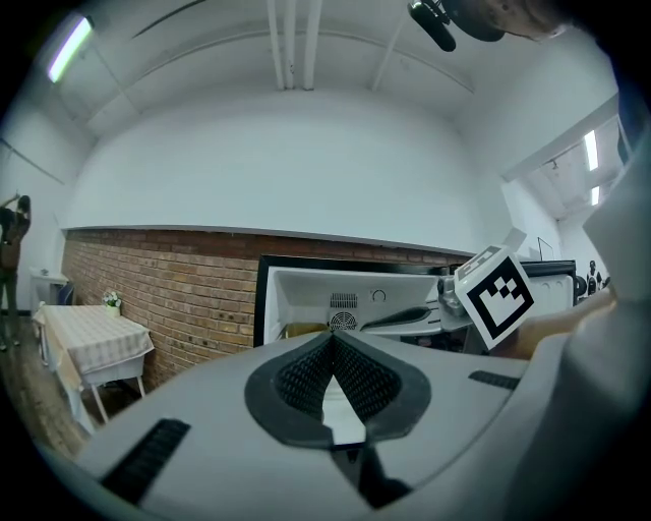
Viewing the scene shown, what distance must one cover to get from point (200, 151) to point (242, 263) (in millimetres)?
845

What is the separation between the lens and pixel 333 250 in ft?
2.85

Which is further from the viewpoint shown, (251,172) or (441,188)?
(441,188)

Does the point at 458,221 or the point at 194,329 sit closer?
the point at 194,329

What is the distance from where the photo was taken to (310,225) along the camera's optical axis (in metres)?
0.75

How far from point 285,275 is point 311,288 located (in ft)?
0.61

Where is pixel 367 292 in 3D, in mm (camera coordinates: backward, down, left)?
(-504, 117, -137)

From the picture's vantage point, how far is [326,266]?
28.9 centimetres

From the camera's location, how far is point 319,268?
11.33 inches

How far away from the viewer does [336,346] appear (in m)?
0.10

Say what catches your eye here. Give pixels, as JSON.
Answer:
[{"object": "container", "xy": [302, 331]}]

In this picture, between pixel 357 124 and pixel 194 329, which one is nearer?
pixel 194 329

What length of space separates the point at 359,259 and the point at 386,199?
0.39 metres

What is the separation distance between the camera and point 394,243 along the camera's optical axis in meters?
0.81

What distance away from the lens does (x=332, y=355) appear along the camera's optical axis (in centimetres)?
10.1

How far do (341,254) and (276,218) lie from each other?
405mm

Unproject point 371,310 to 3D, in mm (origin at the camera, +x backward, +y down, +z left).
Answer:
(-495, 180, -151)

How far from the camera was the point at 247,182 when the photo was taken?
2.431 feet
